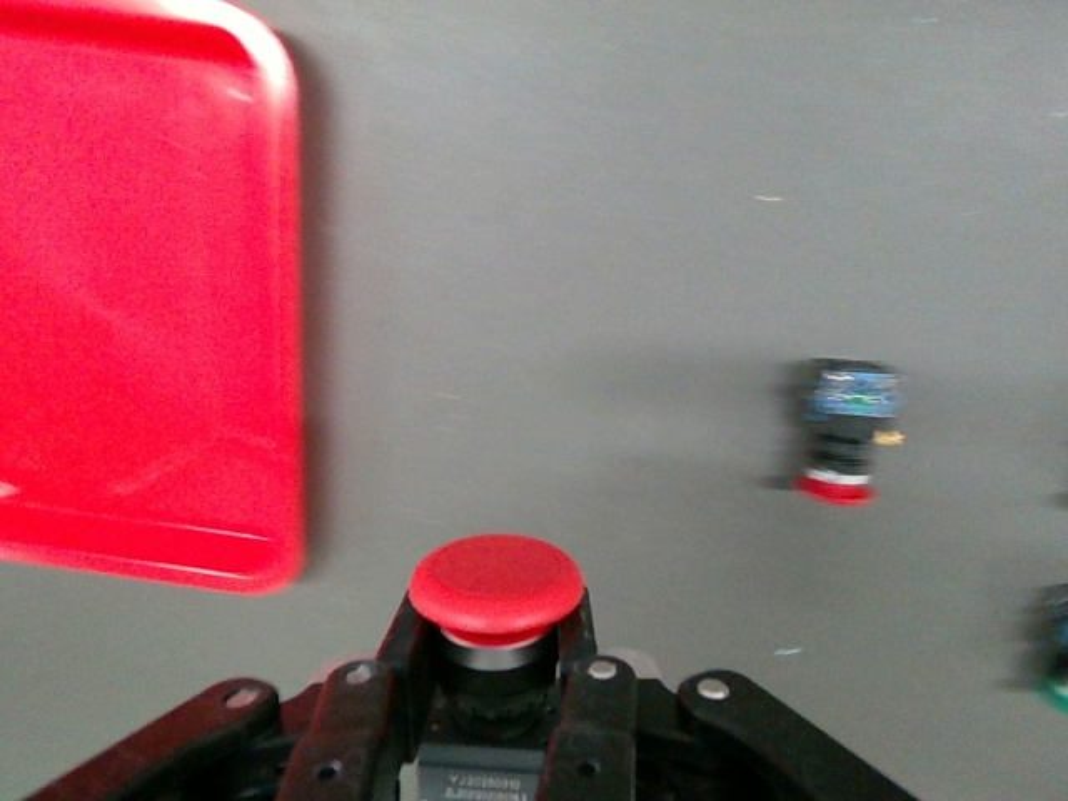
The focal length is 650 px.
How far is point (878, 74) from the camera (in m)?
0.315
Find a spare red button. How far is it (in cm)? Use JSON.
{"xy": [840, 436], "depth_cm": 34.9}
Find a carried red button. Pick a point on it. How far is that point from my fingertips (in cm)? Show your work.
Where the fingertips would meet: at (498, 652), depth ≈ 16.4 cm
Carried red button: at (498, 589), depth ≈ 14.0 cm
Ahead = object depth - fingertip depth = 14.0 - 16.4 = -2.4 cm
Right of the fingertips ≈ 0.1 cm
Down from the fingertips ≈ -2.3 cm
Total distance = sqrt(ahead^2 + right^2 + down^2) = sqrt((-2.4)^2 + 0.1^2 + (-2.3)^2) = 3.3 cm
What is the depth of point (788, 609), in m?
0.417
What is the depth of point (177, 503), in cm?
42.1
